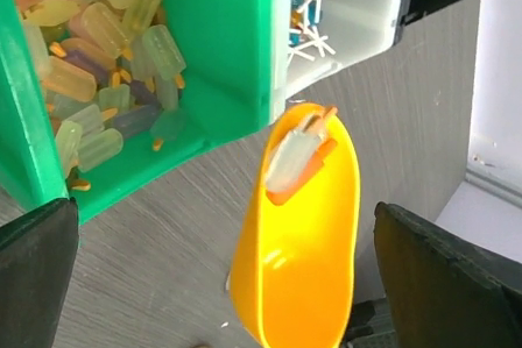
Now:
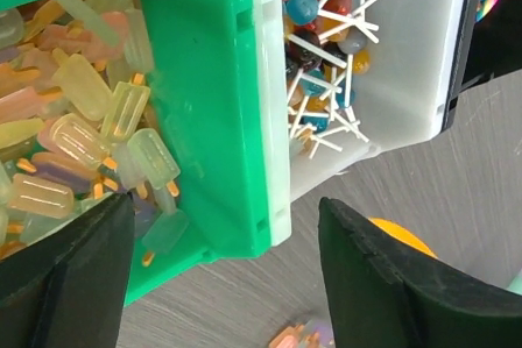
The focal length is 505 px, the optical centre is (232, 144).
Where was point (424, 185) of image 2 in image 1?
[364, 123]
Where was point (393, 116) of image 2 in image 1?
[352, 34]
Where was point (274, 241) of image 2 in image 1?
[271, 118]
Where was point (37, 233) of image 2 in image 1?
[64, 115]
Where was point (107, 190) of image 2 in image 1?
[123, 81]
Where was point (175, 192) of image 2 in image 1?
[181, 84]
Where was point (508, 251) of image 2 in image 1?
[427, 199]
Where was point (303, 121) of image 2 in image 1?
hidden
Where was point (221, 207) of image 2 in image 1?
[227, 90]
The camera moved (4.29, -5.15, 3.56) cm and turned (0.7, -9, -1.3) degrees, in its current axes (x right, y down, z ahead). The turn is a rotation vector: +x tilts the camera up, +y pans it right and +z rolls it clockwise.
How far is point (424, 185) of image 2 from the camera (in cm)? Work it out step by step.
In image 1: (364, 123)
Lens distortion: small
With the camera's turn undone = (364, 123) rotated by (-0.7, 9, 1.3) degrees = (453, 132)
Shift in y = 132 − 185 = -53 px
Pixels from centre = 132 − 144 = -12 px
Depth = (focal length × move down − pixels from centre × move ahead) / shift = (505 × (-5.15) − (-12) × 3.56) / (-53) = (-2600.75 − (-42.72)) / (-53) = -2558.03 / (-53) = 48.3 cm
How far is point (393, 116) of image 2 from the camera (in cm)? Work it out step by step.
In image 1: (352, 34)
Lens distortion: small
With the camera's turn undone = (352, 34) rotated by (-0.7, 9, 1.3) degrees = (442, 39)
Shift in y = 39 − 116 = -77 px
Pixels from centre = 39 − 144 = -105 px
Depth = (focal length × move down − pixels from centre × move ahead) / shift = (505 × (-5.15) − (-105) × 3.56) / (-77) = (-2600.75 − (-373.8)) / (-77) = -2226.95 / (-77) = 28.9 cm
